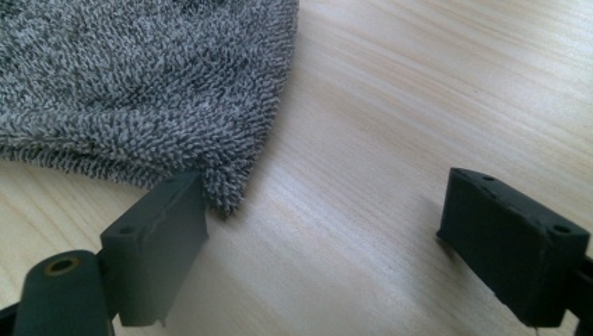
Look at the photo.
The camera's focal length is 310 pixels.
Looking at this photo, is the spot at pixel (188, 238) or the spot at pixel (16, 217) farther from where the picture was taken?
Looks like the spot at pixel (16, 217).
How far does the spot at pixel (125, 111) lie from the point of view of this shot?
Maybe 0.11 metres.
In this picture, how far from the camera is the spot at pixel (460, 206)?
Maybe 0.08 metres.
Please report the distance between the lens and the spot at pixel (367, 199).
Its depth is about 0.12 metres.
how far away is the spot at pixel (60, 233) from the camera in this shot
0.12 metres or so.
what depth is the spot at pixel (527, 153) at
That's 0.12 metres.
